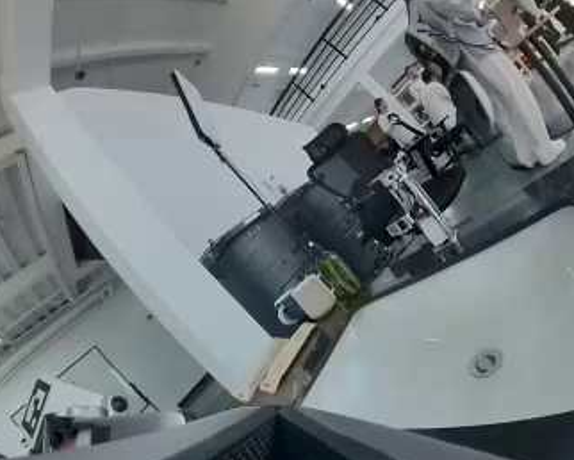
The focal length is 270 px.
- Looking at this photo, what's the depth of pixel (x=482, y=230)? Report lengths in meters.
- It's 0.41 m away.
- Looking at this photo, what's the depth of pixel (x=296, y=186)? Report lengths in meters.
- It's 2.65 m away.
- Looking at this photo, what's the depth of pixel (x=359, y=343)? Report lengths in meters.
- It's 0.46 m away.
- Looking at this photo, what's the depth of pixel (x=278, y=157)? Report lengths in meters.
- It's 2.95 m away.
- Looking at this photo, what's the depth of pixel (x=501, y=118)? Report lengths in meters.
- It's 1.52 m away.
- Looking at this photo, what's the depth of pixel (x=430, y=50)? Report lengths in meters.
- It's 1.52 m away.
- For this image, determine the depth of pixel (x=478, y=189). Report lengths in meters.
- I'd say 2.04 m.
